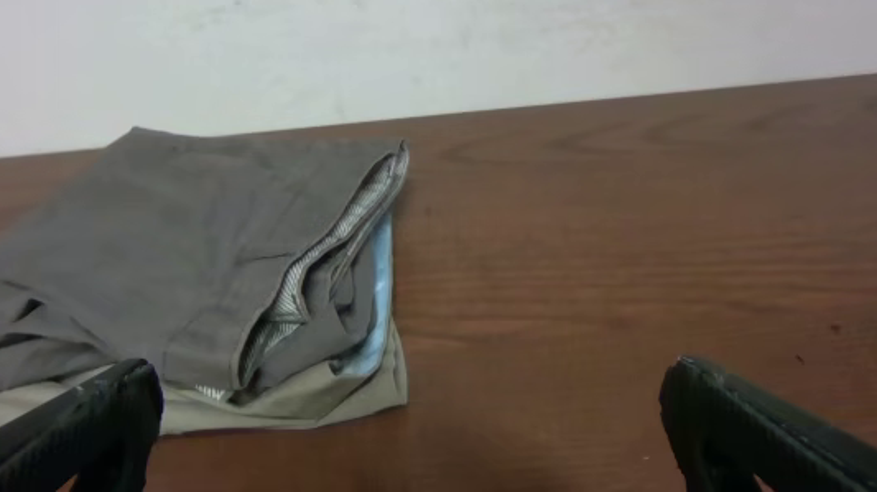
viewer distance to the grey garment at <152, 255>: 12.4 inches
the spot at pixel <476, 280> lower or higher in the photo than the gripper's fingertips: higher
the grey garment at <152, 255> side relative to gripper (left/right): left
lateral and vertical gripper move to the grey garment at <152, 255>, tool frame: left by 6.1 inches, down by 3.8 inches
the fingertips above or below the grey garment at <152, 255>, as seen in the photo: below
